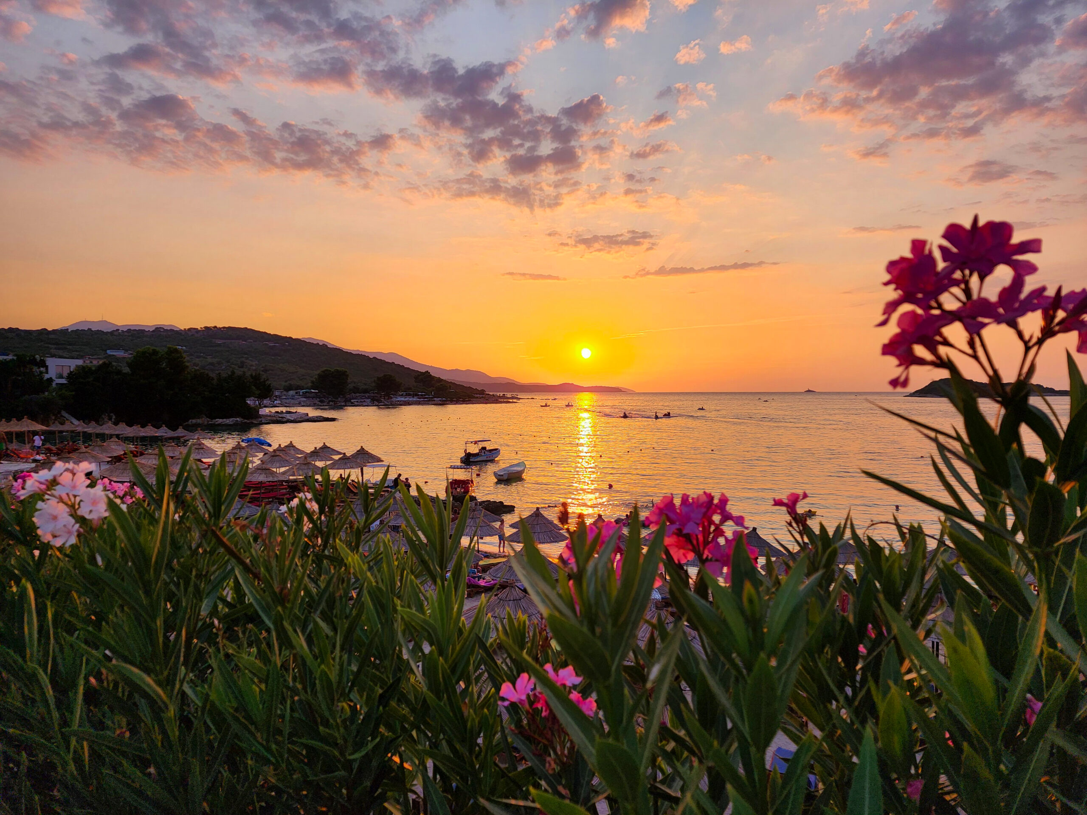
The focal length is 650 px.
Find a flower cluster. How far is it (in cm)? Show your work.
Position in the image: (700, 530)
Opposite edges: (655, 505), (753, 559)
Size in the image = √((753 − 655)² + (559 − 505)²) = 112 px
True size ≈ 13.0 cm
Depth = focal length × true size / size in the image = 650 × 13.0 / 112 = 75.4 cm
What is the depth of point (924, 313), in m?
0.663
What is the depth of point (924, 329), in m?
0.652
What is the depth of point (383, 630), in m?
0.839
